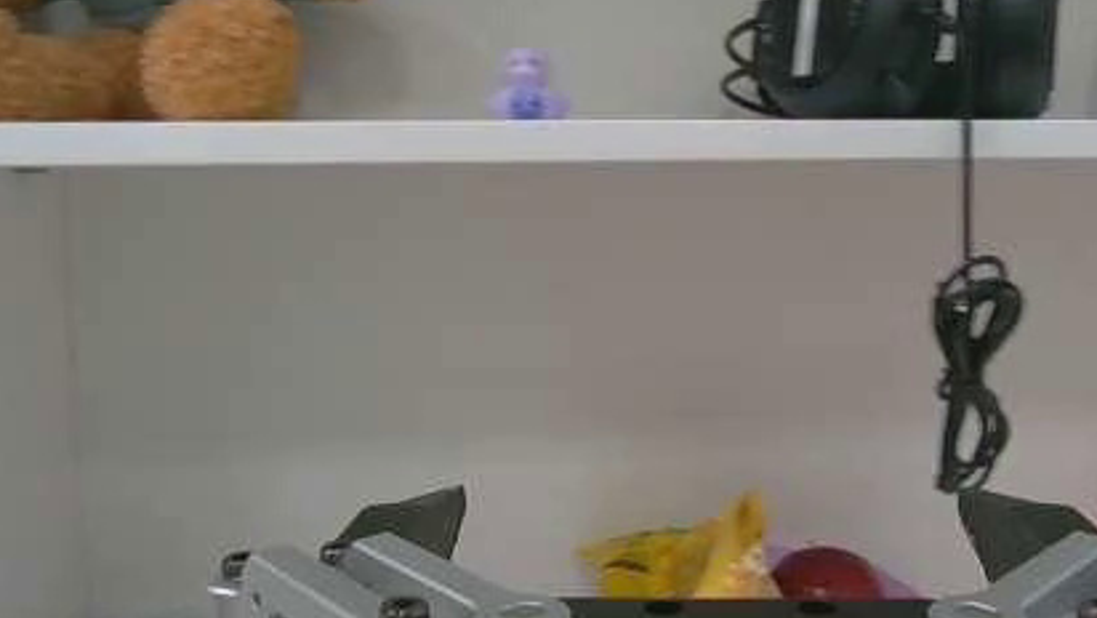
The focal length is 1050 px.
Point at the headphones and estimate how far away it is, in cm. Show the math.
Location: (850, 27)
Opposite edges: (744, 22), (1055, 22)
Size in the image = 1055 − 744 = 311 px
True size ≈ 16.2 cm
Depth = focal length × true size ÷ size in the image = 1050 × 16.2 ÷ 311 = 54.7 cm
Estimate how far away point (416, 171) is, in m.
0.69
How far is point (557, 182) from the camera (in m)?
0.70
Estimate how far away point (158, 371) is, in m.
0.69
